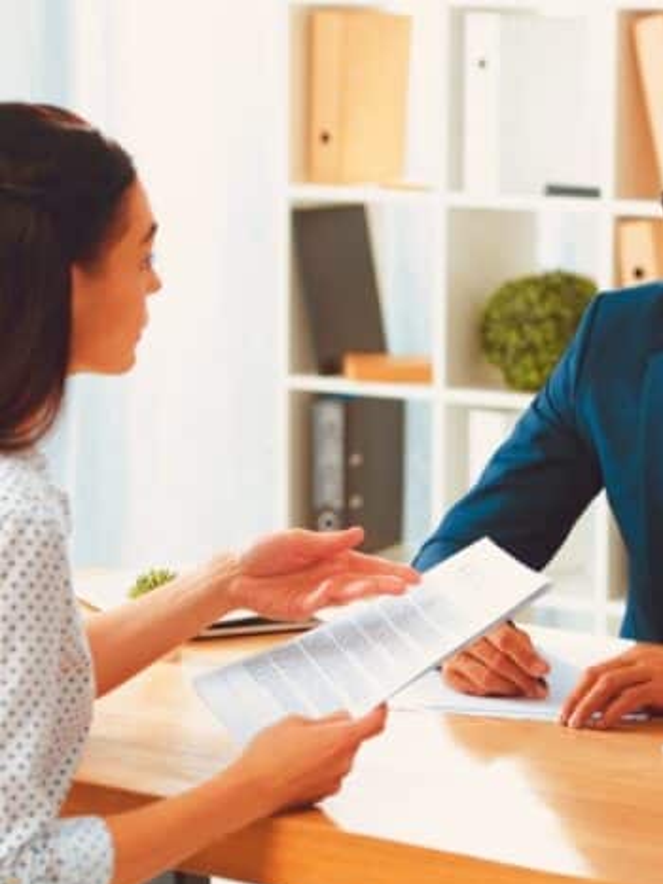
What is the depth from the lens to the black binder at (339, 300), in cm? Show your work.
Opposite edges: (311, 206), (337, 373)
Actual size across the line of sight ≈ 32.8 cm
Size in pixels = √((337 - 311)² + (373 - 206)²) = 169 px
Focal length ≈ 2310 px
Distance = focal length · actual size / size in pixels = 2310 · 32.8 / 169 = 448.3 cm
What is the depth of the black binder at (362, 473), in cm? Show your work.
Opposite edges: (372, 399), (372, 551)
Actual size across the line of sight ≈ 29.6 cm
Size in pixels = 551 - 399 = 152 px
Distance = focal length · actual size / size in pixels = 2310 · 29.6 / 152 = 449.8 cm
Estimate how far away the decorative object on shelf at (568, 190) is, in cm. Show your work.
Opposite edges: (543, 189), (601, 192)
Actual size across the line of sight ≈ 10.5 cm
Size in pixels = √((601 - 543)² + (192 - 189)²) = 58 px
Distance = focal length · actual size / size in pixels = 2310 · 10.5 / 58 = 418.2 cm
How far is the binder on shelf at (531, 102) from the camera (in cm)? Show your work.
Opposite edges: (530, 12), (530, 195)
Actual size across the line of sight ≈ 33.9 cm
Size in pixels = 195 - 12 = 183 px
Distance = focal length · actual size / size in pixels = 2310 · 33.9 / 183 = 427.9 cm
